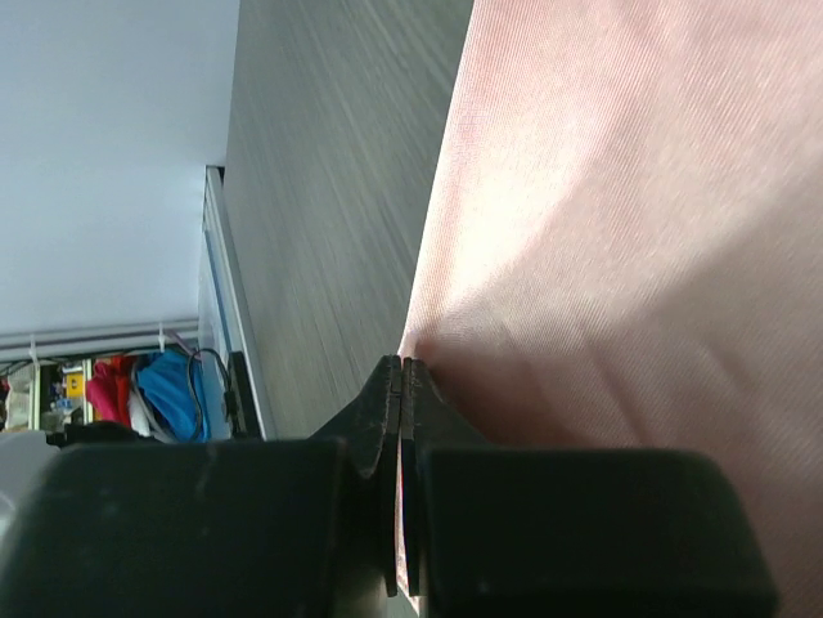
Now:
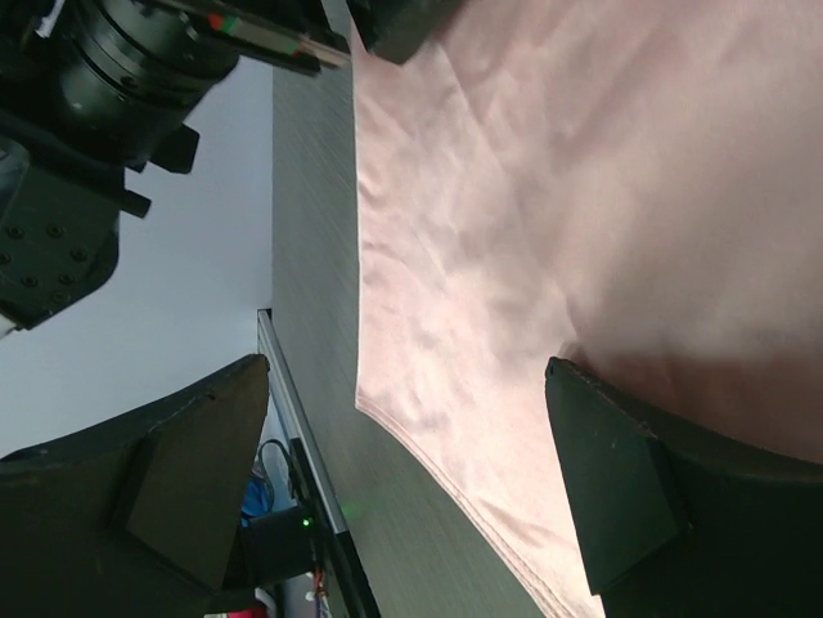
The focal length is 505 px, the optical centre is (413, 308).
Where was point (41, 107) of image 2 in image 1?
out of view
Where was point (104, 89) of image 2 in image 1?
out of view
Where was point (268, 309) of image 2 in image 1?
[220, 167]
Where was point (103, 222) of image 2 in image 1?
moved
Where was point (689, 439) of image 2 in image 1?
on the gripper
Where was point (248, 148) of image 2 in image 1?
out of view
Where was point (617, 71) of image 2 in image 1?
out of view
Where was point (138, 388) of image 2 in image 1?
[39, 239]
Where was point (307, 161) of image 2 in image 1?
out of view
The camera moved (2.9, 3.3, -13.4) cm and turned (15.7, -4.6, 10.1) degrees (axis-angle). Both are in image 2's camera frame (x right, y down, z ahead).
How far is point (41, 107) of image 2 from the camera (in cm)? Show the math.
In image 1: out of view, so can't triangulate
Depth ≈ 20.2 cm
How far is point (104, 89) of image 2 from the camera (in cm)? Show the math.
In image 1: out of view, so can't triangulate
Depth ≈ 18.7 cm
